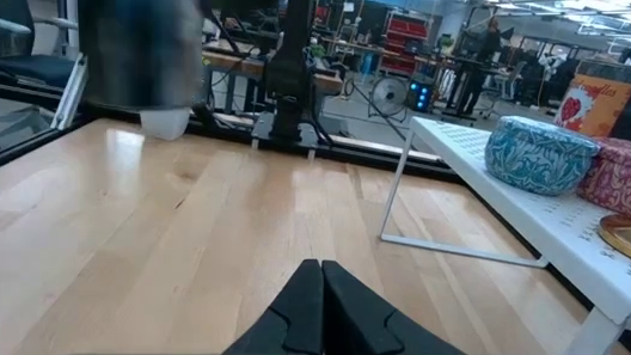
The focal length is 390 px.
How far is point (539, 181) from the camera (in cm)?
24.4
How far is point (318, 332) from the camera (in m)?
0.07
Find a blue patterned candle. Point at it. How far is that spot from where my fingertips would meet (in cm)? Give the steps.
Where the fingertips would meet: pixel (324, 278), depth ≈ 10.9 cm
Blue patterned candle: pixel (539, 154), depth ≈ 23.8 cm
Ahead = object depth - fingertip depth = 23.8 - 10.9 = 12.9 cm
Right of the fingertips ≈ 14.6 cm
Down from the fingertips ≈ -5.4 cm
Distance = sqrt(ahead^2 + right^2 + down^2) = sqrt(12.9^2 + 14.6^2 + (-5.4)^2) = 20.2 cm
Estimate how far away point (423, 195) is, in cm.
65.8
